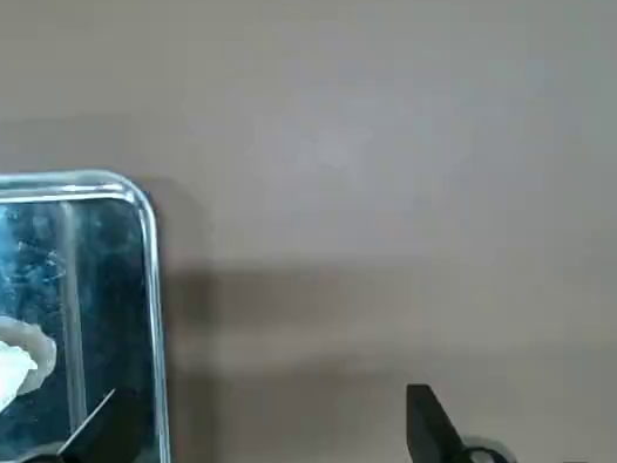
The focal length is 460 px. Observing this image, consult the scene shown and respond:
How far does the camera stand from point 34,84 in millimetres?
224

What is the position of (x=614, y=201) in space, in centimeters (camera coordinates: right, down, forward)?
(15.5, -1.6, 23.1)

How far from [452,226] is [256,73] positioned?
125 mm

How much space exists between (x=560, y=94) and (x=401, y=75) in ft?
0.265

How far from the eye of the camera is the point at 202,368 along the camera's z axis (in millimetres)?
231

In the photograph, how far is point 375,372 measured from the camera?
0.764ft

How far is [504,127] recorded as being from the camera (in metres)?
0.229

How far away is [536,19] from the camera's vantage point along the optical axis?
0.746 feet

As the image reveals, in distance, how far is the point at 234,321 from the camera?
230mm

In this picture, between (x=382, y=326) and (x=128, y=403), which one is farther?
(x=382, y=326)

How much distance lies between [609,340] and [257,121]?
0.696ft

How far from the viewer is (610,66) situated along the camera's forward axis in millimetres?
229

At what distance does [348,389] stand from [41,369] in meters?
0.156

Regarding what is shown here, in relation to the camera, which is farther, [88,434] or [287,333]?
[287,333]

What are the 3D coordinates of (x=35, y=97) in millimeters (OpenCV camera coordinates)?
(-137, -67, 224)

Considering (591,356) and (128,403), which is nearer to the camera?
(128,403)

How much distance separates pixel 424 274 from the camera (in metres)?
0.231

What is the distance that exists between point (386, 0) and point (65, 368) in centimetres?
24.6

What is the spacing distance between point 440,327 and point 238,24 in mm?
184

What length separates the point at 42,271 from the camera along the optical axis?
0.734 feet

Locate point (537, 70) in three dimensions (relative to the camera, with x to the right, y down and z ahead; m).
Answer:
(0.115, -0.081, 0.228)
